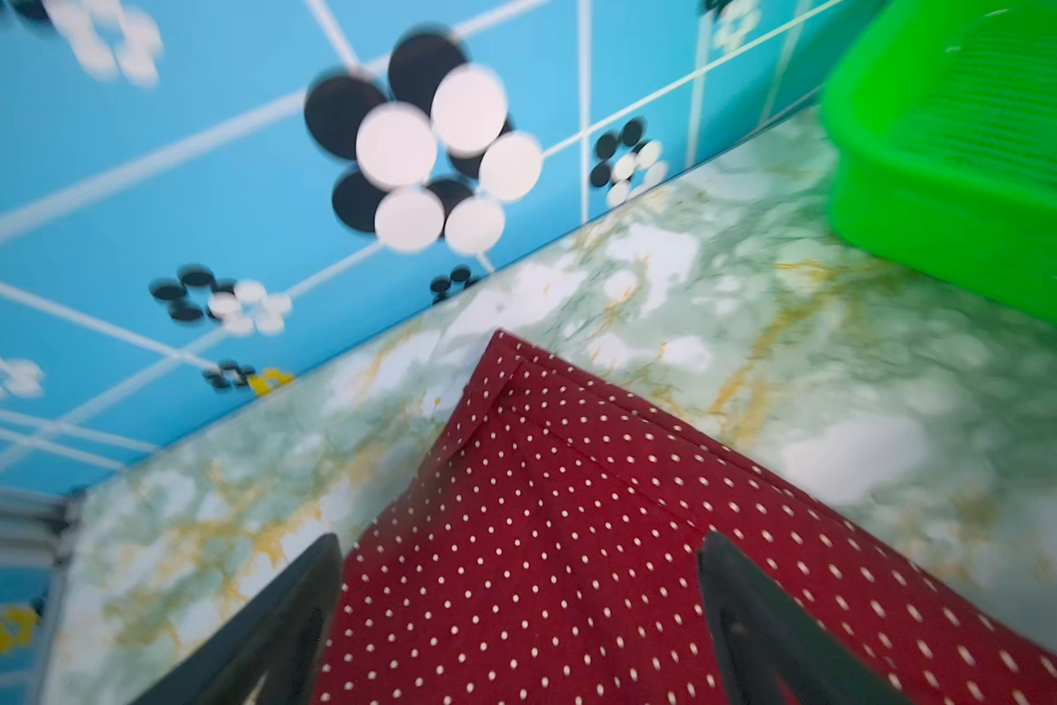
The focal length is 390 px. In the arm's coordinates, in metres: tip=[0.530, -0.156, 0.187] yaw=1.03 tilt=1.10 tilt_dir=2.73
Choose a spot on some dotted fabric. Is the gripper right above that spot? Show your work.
Dotted fabric: at (522, 588)
Where the gripper would land: (581, 597)
Gap right in the image ~ -0.034 m
Gap up in the image ~ 0.005 m
Image right, in the arm's axes = (cos(yaw), sin(yaw)) = (cos(1.03), sin(1.03)) = (0.515, 0.857)
Image up, in the arm's axes = (-sin(yaw), cos(yaw)) = (-0.857, 0.515)
Move = gap right * image right + gap up * image up = -0.034 * (0.515, 0.857) + 0.005 * (-0.857, 0.515) = (-0.022, -0.027) m
Target = tip + move = (0.530, -0.156) + (-0.022, -0.027) = (0.508, -0.183) m
Distance to move = sqrt((-0.022)**2 + (-0.027)**2) = 0.035 m
Lined up (within 0.02 m)? 0.035 >= 0.02, so no
